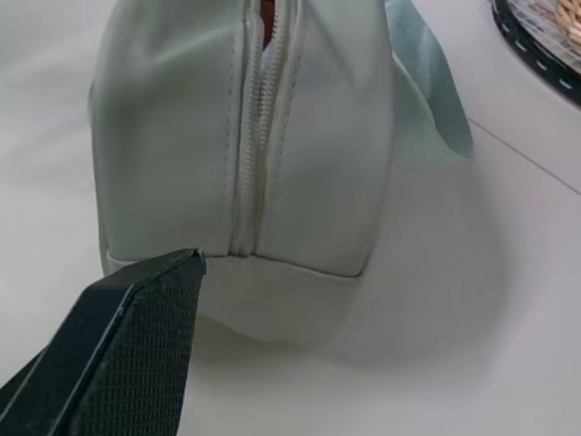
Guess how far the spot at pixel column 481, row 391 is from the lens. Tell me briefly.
Approximately 23.8 centimetres.
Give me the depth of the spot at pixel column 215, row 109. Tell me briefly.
Close to 17.2 centimetres.
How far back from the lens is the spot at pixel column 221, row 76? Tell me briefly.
Looks like 17.1 centimetres.
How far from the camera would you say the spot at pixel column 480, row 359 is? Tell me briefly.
24.9 centimetres from the camera.
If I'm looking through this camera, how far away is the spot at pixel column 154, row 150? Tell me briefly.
Looks like 17.6 centimetres.
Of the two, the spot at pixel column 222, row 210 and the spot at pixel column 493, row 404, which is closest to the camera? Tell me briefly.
Closer: the spot at pixel column 222, row 210
